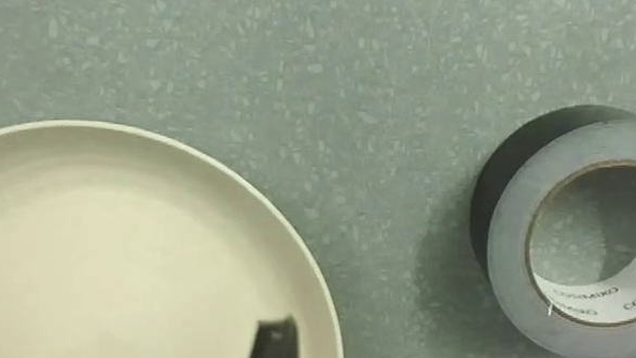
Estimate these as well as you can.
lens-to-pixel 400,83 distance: 0.400 m.
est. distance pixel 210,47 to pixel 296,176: 0.076 m.
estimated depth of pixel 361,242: 0.418 m.
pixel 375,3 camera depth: 0.392 m.
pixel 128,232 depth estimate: 0.415 m.
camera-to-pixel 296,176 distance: 0.412 m.
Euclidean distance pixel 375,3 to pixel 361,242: 0.121 m.
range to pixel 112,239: 0.416 m.
